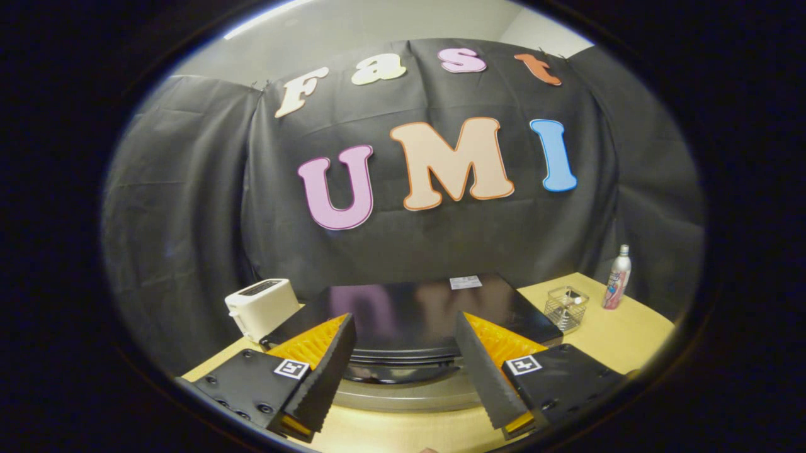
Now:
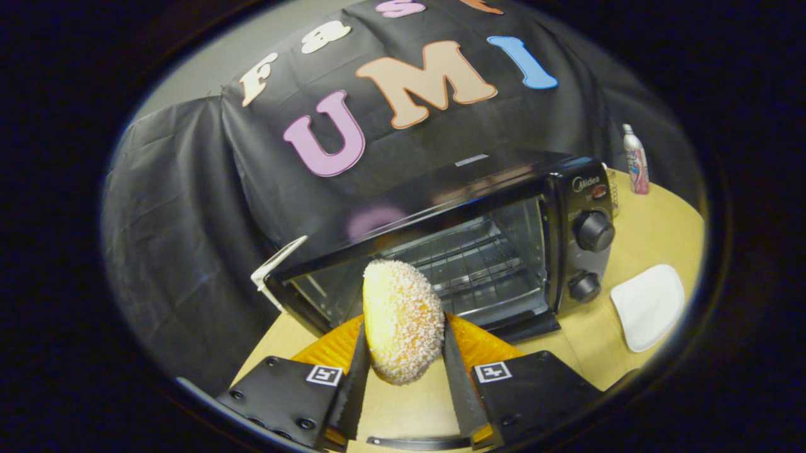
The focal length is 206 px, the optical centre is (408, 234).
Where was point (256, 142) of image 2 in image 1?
[272, 162]
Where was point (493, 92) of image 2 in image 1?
[510, 190]
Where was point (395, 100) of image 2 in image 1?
[415, 177]
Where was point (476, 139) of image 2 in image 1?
[475, 236]
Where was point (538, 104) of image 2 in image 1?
[546, 210]
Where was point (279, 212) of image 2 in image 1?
[267, 241]
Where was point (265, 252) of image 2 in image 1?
[241, 272]
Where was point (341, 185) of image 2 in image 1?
[336, 240]
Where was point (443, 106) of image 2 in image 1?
[457, 197]
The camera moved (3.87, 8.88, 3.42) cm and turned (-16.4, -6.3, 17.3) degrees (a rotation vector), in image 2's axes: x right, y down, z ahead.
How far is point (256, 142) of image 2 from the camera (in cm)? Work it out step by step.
Same point in image 1: (272, 162)
Lens distortion: too large to triangulate
Estimated depth ≈ 60.4 cm
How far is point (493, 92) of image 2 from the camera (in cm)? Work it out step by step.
Same point in image 1: (510, 190)
Lens distortion: too large to triangulate
Estimated depth ≈ 42.9 cm
